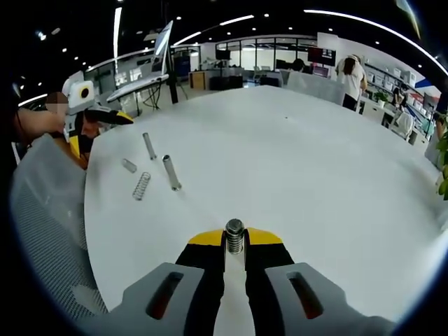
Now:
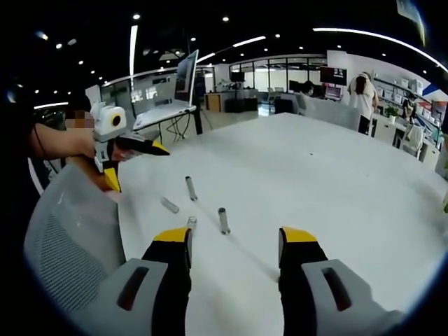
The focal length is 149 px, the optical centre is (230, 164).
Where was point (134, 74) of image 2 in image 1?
[118, 56]
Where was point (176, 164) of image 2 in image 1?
[145, 130]
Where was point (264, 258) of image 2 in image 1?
[216, 218]
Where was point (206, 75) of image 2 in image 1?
[191, 54]
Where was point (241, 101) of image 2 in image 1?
[226, 79]
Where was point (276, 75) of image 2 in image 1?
[263, 55]
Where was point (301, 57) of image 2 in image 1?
[290, 38]
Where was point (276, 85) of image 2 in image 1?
[262, 63]
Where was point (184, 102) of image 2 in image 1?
[158, 72]
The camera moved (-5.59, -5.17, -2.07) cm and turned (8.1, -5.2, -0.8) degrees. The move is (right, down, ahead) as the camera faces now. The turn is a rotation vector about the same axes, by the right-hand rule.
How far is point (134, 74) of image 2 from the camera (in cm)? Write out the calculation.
In image 1: (118, 56)
Lens distortion: too large to triangulate
Estimated depth: about 398.6 cm
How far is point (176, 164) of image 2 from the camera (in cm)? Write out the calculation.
In image 1: (145, 130)
Lens distortion: too large to triangulate
Estimated depth: about 46.5 cm
